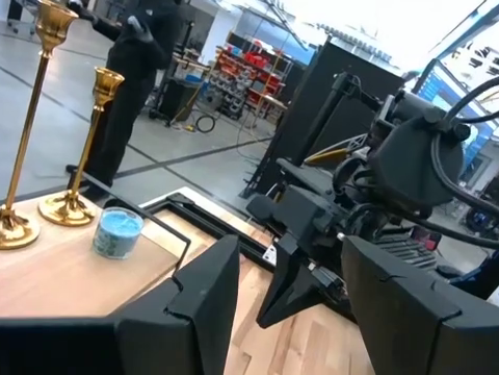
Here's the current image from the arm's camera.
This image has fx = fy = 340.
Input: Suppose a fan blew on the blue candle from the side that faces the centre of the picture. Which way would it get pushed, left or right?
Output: left
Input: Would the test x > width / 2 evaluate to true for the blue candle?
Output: no
